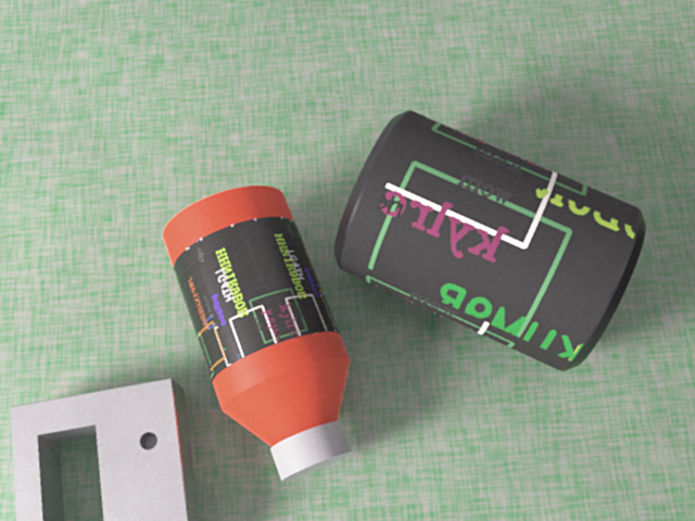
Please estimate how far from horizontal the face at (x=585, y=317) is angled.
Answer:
40 degrees
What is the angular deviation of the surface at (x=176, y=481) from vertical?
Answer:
89 degrees
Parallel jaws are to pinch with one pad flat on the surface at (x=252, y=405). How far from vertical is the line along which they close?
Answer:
50 degrees
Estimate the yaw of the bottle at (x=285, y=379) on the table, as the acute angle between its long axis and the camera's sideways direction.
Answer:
69 degrees
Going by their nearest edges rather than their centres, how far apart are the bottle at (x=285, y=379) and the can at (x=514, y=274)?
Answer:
1 cm
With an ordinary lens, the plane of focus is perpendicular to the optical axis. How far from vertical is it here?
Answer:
72 degrees
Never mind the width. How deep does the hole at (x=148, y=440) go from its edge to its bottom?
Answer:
1 cm
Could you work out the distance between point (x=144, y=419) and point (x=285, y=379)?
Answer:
6 cm
